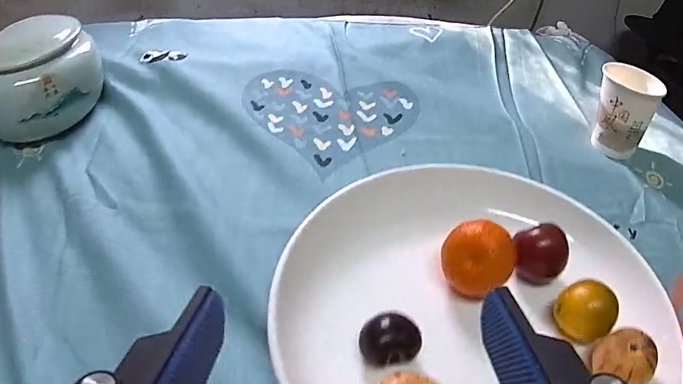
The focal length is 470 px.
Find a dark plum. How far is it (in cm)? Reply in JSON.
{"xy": [389, 340], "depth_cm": 22.8}
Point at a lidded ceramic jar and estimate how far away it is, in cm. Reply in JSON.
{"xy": [39, 77], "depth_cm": 32.8}
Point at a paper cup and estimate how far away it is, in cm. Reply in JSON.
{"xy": [626, 119], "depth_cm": 40.2}
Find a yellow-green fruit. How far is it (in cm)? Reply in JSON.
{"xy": [585, 309], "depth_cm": 24.6}
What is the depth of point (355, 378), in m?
0.232
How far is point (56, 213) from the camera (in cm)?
29.8
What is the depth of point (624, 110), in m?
0.398
